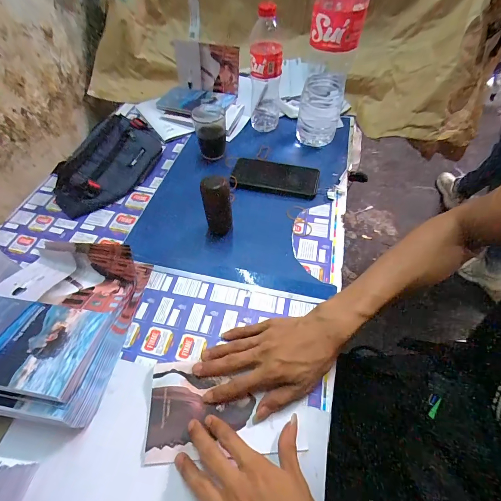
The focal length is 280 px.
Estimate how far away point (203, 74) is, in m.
0.621
